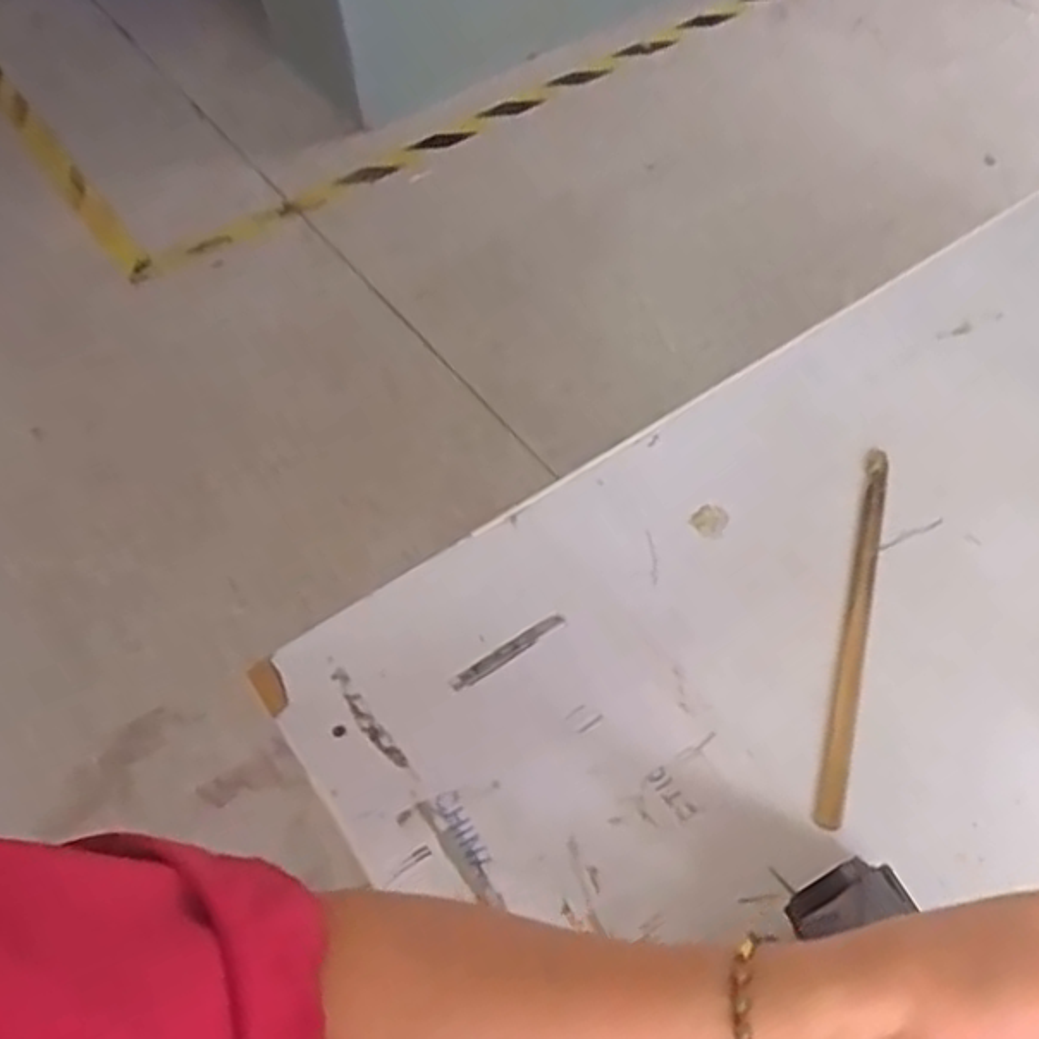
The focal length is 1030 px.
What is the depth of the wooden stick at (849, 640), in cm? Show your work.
Opposite edges: (880, 450), (825, 830)
Real span: about 24.0 cm
Span in the image = sqrt((880 - 825)^2 + (830 - 450)^2) = 384 px
Distance from the camera = focal length * real span / span in the image = 1030 * 24.0 / 384 = 64.4 cm
